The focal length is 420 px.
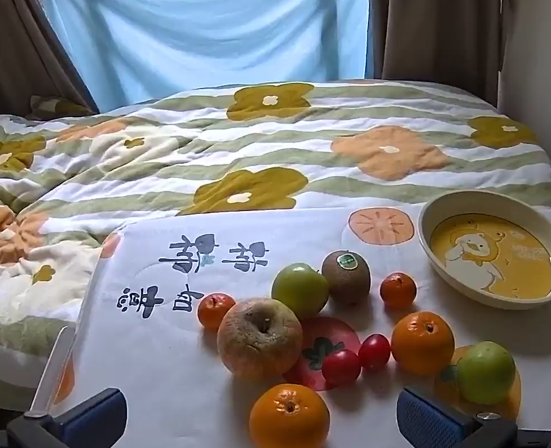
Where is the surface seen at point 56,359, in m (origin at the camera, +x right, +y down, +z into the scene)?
(-0.205, 0.120, 0.340)

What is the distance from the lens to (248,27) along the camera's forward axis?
5.168 feet

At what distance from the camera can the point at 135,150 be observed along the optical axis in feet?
3.718

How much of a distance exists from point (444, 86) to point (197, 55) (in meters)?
0.972

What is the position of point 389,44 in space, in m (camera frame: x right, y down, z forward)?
(0.433, -0.701, 1.477)

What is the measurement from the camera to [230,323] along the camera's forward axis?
32.9cm

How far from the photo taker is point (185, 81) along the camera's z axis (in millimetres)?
1678

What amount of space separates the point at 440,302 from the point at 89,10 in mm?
1712

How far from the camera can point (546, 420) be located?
0.935 ft

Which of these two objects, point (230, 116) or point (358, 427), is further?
point (230, 116)

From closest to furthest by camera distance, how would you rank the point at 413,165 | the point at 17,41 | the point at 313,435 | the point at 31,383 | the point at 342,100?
the point at 313,435
the point at 31,383
the point at 413,165
the point at 342,100
the point at 17,41

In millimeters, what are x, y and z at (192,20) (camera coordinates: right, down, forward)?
(-322, -836, 1537)

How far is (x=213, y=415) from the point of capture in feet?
1.063

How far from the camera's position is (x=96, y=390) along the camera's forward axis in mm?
347

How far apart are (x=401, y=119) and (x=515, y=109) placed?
0.594 meters

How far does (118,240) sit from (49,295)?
1.027ft

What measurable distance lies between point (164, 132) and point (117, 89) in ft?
2.176

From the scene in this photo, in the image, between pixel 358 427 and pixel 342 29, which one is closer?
pixel 358 427

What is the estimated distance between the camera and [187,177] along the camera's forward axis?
102.7cm

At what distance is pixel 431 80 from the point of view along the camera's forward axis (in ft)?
5.090

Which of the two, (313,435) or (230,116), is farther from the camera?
(230,116)

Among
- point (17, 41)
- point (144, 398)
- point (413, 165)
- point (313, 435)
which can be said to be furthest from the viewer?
point (17, 41)

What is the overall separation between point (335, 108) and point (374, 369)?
1022 millimetres
